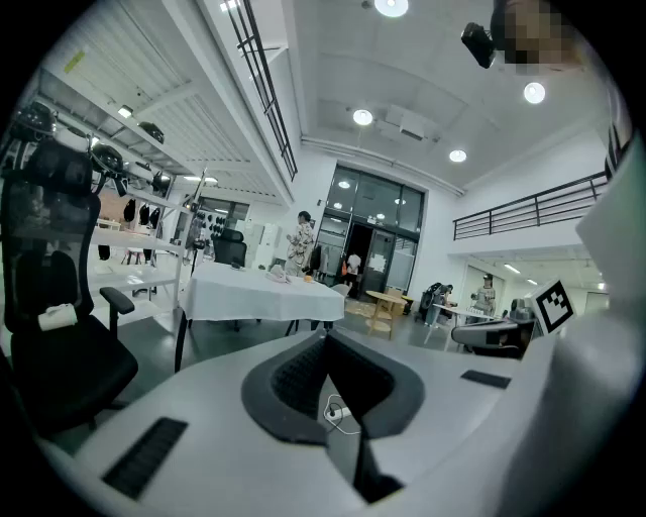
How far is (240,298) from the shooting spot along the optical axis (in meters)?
0.782

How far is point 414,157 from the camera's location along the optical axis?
4.186 metres

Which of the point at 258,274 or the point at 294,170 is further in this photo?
the point at 294,170

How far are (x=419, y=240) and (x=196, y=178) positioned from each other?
6.896 meters

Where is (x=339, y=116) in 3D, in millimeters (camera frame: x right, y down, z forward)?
(496, -4377, 3682)

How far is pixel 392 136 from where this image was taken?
3657 mm

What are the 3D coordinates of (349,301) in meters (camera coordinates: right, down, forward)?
(0.750, 1.247, 4.238)

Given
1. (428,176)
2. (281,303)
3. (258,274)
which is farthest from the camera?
(428,176)

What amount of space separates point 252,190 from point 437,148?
615.8 cm

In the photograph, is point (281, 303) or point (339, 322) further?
point (339, 322)

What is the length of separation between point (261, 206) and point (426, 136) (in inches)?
220.73

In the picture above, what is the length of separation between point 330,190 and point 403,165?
2.586m

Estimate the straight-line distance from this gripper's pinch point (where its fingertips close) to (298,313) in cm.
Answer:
95.4

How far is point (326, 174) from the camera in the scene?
4.601 meters

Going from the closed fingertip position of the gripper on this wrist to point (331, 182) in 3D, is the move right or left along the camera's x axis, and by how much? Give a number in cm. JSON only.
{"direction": "right", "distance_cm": 25.2}

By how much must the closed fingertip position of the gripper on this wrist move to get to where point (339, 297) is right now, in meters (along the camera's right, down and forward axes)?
(0.123, 0.267, 1.102)

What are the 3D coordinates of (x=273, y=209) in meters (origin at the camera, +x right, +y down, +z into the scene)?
(-1.576, -1.516, 4.498)

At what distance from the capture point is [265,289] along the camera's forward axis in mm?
885

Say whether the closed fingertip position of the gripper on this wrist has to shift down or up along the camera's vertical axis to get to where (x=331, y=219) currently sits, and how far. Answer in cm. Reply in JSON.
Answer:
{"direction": "up", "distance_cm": 128.1}

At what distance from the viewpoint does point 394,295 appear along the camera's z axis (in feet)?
14.154

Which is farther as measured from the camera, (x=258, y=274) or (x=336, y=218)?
(x=336, y=218)

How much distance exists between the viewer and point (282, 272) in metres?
1.198

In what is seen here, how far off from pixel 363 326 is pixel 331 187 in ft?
13.985

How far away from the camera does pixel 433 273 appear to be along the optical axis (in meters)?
4.494

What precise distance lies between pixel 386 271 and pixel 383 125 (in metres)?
4.431

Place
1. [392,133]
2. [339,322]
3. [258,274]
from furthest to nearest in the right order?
[392,133] > [339,322] > [258,274]

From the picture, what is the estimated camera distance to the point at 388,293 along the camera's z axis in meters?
4.351
